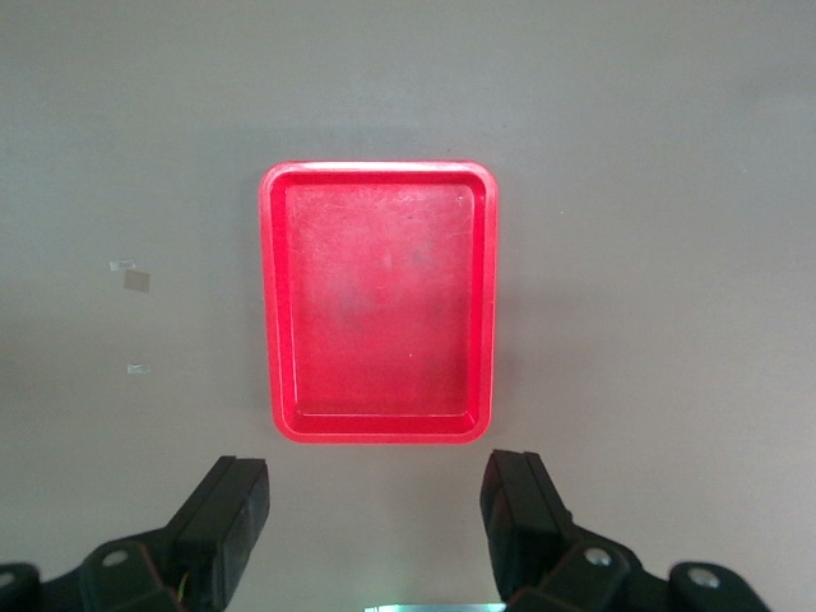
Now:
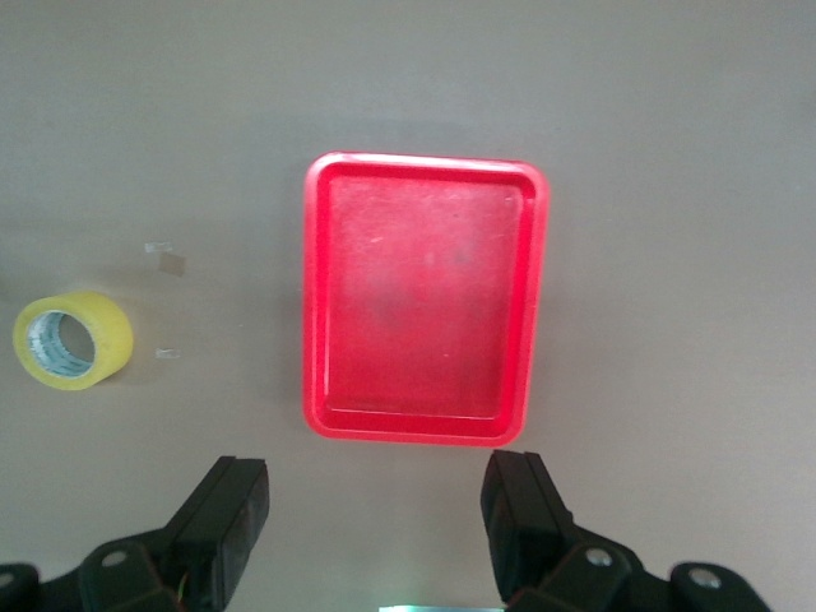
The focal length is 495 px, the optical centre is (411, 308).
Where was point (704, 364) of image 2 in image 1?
[667, 349]
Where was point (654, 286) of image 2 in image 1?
[612, 275]
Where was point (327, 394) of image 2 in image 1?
[296, 400]
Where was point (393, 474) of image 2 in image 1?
[367, 476]
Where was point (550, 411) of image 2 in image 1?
[517, 405]
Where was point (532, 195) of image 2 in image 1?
[483, 193]
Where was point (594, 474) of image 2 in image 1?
[567, 465]
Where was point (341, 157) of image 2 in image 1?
[293, 167]
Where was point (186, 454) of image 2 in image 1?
[164, 466]
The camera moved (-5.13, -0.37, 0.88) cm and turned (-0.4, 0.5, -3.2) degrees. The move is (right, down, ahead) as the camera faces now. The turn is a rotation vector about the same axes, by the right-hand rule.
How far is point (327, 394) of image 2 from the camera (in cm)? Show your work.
Match in image 1: (296, 400)
Lens distortion: small
Corrected for the turn = (296, 400) rotated by (0.4, -0.5, 3.2) degrees = (287, 390)
Shift in x = 287 - 327 = -40 px
Pixels from centre = 287 - 411 = -124 px
Depth = (focal length · move right - pixels from centre · move ahead) / shift = (495 · (-5.13) - (-124) · 0.88) / (-40) = (-2539.35 - (-109.12)) / (-40) = -2430.23 / (-40) = 60.8 cm
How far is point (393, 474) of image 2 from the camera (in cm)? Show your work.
Match in image 1: (367, 476)
Lens distortion: small
Corrected for the turn = (367, 476) rotated by (0.4, -0.5, 3.2) degrees = (354, 469)
Shift in x = 354 - 393 = -39 px
Pixels from centre = 354 - 411 = -57 px
Depth = (focal length · move right - pixels from centre · move ahead) / shift = (495 · (-5.13) - (-57) · 0.88) / (-39) = (-2539.35 - (-50.16)) / (-39) = -2489.19 / (-39) = 63.8 cm
